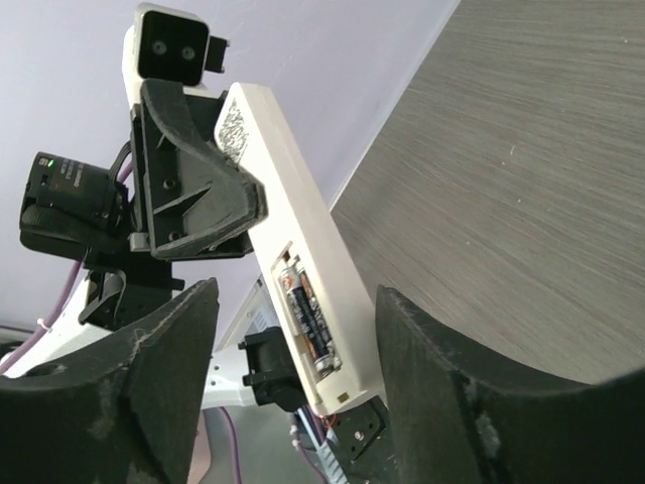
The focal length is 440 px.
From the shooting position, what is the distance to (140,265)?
0.340 m

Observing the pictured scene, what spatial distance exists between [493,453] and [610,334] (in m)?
0.395

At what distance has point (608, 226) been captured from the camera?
0.411m

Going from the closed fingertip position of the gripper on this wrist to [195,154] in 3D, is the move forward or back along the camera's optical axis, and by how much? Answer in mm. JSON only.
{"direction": "forward", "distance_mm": 56}

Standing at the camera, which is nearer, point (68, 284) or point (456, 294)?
point (68, 284)

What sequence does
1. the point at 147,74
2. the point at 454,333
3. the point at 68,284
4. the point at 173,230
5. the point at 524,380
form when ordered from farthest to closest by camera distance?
the point at 68,284 → the point at 147,74 → the point at 173,230 → the point at 454,333 → the point at 524,380

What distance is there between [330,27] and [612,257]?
51.4cm

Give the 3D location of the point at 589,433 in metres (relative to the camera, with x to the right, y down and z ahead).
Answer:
(0.027, 0.019, 0.045)

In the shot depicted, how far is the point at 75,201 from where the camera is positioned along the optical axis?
11.65 inches

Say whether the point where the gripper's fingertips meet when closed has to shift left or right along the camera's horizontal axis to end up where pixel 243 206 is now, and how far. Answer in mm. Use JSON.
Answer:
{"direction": "left", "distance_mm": 23}

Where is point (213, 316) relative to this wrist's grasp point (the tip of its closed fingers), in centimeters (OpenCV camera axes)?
(-2.6, 0.7, -0.9)

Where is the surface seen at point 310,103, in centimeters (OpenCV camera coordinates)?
(-2.0, -23.2, 73.0)

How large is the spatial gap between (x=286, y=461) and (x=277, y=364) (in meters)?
0.220

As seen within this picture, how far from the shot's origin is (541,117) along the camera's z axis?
0.500 meters

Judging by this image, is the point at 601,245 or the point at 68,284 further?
the point at 601,245

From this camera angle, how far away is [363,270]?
25.31 inches

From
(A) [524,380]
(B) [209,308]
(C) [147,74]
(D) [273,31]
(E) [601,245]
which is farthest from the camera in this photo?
(D) [273,31]

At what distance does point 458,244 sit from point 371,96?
0.359m

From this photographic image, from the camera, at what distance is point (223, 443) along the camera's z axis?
2.542 feet

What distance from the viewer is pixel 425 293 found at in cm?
54.5

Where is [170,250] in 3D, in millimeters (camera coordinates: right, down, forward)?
(-76, 4, 215)

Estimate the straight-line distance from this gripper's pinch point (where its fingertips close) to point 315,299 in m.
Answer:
0.011

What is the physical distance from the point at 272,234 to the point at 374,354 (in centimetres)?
6.4

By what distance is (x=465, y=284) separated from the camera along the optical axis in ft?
1.660

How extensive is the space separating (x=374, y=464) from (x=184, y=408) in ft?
1.563

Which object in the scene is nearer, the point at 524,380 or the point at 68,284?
the point at 524,380

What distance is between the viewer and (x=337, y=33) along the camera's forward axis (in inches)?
27.22
